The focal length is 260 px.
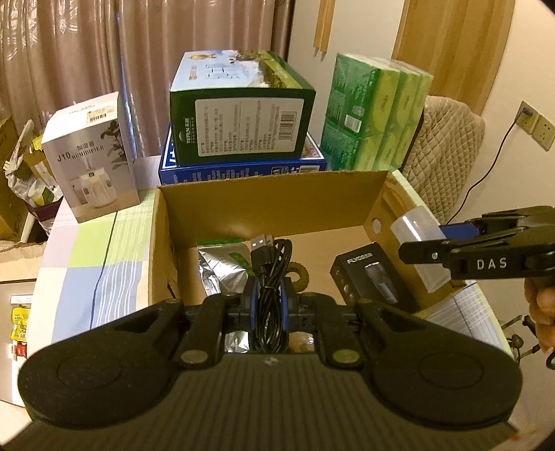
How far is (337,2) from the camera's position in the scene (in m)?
0.60

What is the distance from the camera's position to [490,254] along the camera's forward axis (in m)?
0.11

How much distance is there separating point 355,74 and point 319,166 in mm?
171

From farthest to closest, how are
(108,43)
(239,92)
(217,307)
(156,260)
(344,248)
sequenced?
(108,43) > (344,248) > (239,92) > (156,260) > (217,307)

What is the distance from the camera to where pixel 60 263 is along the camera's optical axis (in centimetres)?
32.4

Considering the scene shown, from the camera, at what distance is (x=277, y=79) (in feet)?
1.11

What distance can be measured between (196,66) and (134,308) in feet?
1.28

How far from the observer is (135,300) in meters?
0.31

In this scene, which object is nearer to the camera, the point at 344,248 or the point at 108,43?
the point at 344,248

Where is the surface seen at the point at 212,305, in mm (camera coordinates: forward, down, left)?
(91, 32, 22)

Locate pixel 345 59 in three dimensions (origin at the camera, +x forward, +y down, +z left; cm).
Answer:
(35.9, -26.7, -12.4)

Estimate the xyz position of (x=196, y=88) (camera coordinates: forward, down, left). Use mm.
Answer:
(291, -168, 95)

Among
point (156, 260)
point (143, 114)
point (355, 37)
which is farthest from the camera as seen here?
point (143, 114)

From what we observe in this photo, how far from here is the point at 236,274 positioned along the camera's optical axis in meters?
0.32

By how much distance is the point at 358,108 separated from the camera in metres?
0.39

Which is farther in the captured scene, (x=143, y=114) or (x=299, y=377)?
(x=143, y=114)

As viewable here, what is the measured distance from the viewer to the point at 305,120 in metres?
0.36

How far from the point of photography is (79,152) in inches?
11.90

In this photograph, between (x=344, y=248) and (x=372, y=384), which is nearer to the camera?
(x=372, y=384)

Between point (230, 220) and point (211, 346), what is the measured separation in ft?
0.98

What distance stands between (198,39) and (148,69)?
11.34 inches

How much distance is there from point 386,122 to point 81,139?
518 millimetres

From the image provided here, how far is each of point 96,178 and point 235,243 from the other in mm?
253
